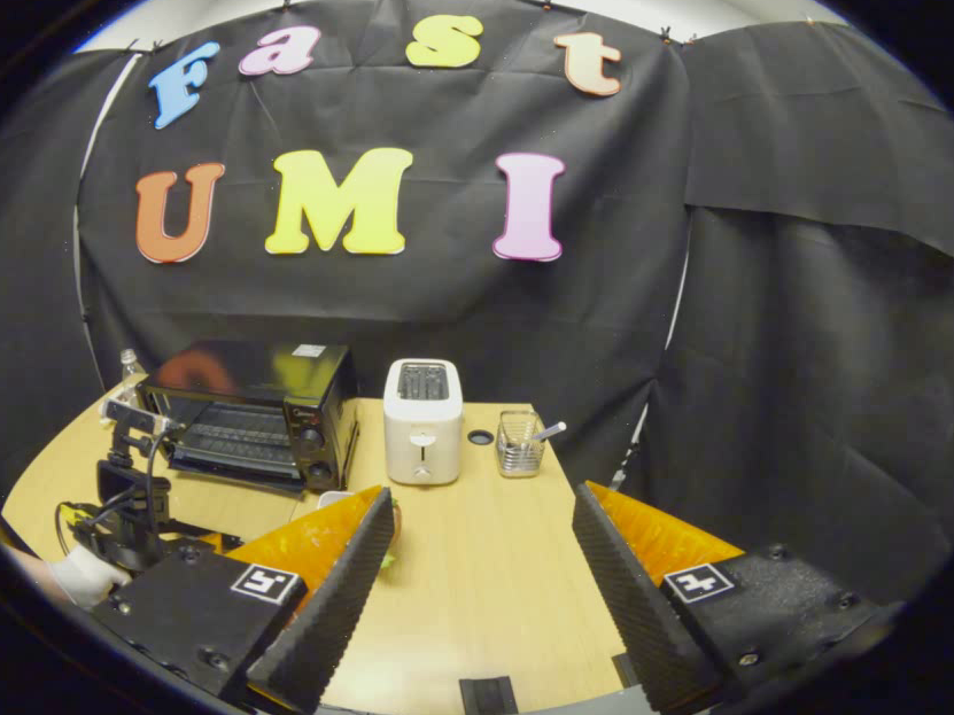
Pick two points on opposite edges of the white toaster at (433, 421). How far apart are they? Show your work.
True size ~ 11.2 cm
Edge pixels: (384, 421), (462, 421)
Size in pixels = 462 - 384 = 78 px
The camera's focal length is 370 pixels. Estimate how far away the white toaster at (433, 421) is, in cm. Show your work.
Depth = focal length * true size / size in pixels = 370 * 11.2 / 78 = 53.1 cm
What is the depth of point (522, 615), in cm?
32.2
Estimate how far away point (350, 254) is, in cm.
82.1
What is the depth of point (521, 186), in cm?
78.6
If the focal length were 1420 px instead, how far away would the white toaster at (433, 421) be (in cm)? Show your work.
Depth = focal length * true size / size in pixels = 1420 * 11.2 / 78 = 203.9 cm
